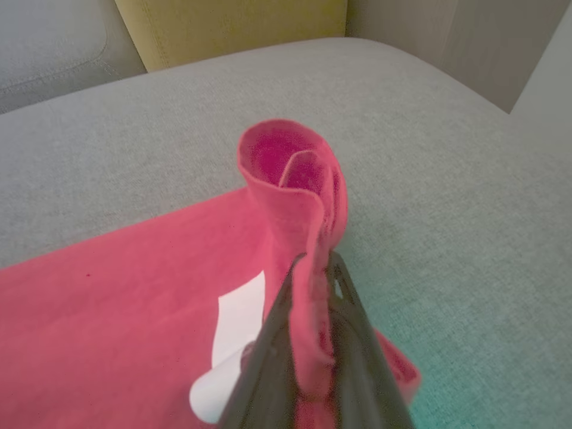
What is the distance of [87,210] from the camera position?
171 mm

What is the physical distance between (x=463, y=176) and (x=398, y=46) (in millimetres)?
322

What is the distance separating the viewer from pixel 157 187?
7.12 inches

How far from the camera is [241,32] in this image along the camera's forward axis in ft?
1.346

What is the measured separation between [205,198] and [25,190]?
0.363 ft

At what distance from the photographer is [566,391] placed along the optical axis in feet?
0.334

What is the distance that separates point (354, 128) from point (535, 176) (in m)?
0.127

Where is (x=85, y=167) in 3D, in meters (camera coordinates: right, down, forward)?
(-0.126, -0.029, 0.197)

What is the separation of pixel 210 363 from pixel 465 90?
30.9cm

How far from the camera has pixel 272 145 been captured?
0.425ft

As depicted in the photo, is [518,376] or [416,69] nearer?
[518,376]

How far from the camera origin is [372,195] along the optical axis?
0.561ft

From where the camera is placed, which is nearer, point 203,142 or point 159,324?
point 159,324

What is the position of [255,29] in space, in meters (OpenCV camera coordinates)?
(-0.039, -0.247, 0.414)

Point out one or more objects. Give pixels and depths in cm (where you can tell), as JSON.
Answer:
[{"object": "white label", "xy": [238, 318], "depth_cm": 12.1}, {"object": "pinched cloth", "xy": [294, 173]}]

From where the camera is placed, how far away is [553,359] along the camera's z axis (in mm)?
110

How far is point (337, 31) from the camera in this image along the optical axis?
46.7 centimetres

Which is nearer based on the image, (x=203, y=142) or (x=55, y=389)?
(x=55, y=389)
